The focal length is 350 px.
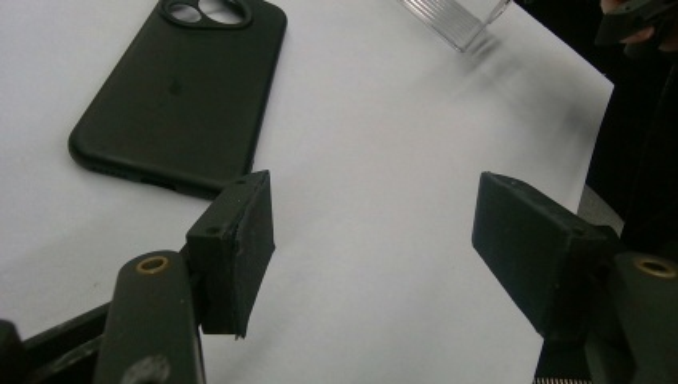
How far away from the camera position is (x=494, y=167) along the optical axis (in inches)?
10.80

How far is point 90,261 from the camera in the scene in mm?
136

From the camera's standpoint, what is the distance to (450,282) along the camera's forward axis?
0.200 metres

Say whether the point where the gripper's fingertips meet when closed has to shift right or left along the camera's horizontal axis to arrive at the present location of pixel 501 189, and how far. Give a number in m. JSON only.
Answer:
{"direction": "right", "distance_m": 0.034}

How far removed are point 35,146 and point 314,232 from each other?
129 mm

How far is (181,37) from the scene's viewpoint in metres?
0.199

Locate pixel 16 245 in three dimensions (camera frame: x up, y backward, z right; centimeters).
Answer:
(-2.0, -12.9, -12.1)

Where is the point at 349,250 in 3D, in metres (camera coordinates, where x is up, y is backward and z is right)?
(-0.031, -0.185, 0.005)

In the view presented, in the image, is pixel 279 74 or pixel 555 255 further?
pixel 279 74

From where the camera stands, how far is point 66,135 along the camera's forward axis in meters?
0.157

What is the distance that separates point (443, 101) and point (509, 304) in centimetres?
16.7

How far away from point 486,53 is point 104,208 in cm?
37.5

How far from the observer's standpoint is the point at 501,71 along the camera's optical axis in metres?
0.363

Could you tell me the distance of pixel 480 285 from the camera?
20.8cm

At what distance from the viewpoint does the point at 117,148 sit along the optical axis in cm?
15.3

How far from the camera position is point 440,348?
0.177m

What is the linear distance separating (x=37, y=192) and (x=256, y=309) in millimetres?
102

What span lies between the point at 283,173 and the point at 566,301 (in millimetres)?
147

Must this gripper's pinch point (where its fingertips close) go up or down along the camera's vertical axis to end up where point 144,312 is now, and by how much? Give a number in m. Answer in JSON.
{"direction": "down", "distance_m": 0.018}

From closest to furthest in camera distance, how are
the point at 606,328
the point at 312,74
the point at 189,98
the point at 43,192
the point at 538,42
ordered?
the point at 606,328
the point at 43,192
the point at 189,98
the point at 312,74
the point at 538,42

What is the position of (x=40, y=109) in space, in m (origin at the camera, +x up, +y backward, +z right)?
(0.038, -0.158, -0.137)

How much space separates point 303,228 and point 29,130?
12.9 centimetres

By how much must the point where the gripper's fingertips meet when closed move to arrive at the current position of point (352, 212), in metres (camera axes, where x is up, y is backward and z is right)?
(-0.009, -0.086, -0.002)

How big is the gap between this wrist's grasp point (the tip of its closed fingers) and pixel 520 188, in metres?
0.043

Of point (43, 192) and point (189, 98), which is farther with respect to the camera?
point (189, 98)

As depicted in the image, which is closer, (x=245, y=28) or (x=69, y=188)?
(x=69, y=188)

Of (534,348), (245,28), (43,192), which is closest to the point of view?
(43,192)
